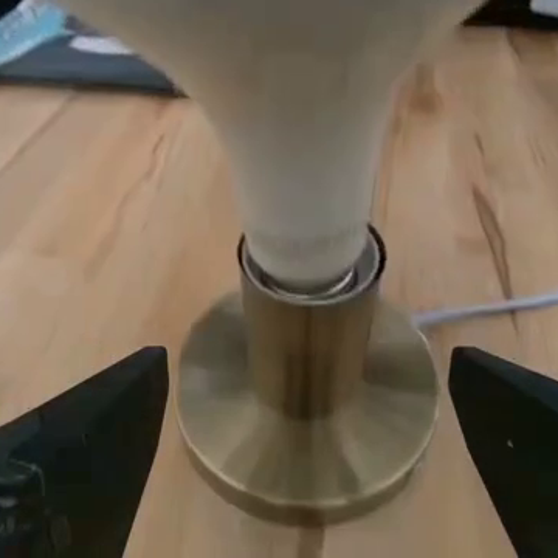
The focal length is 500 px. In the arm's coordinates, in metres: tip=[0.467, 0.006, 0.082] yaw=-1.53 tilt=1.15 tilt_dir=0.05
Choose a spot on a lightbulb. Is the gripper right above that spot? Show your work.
Lightbulb: pixel (290, 67)
Going straight down, the gripper lands at: (307, 507)
Error right in the image ≈ -0.005 m
Error up in the image ≈ 0.010 m
Image right, in the arm's axes = (cos(yaw), sin(yaw)) = (cos(-1.53), sin(-1.53)) = (0.041, -0.999)
Image up, in the arm's axes = (-sin(yaw), cos(yaw)) = (0.999, 0.041)
Move = error right * image right + error up * image up = -0.005 * (0.041, -0.999) + 0.010 * (0.999, 0.041) = (0.010, 0.005) m
New position = tip + move = (0.467, 0.006) + (0.010, 0.005) = (0.477, 0.011) m
Length of the move = sqrt(0.010^2 + 0.005^2) = 0.011 m
Lined up (within 0.02 m)? 0.011 < 0.02, so yes
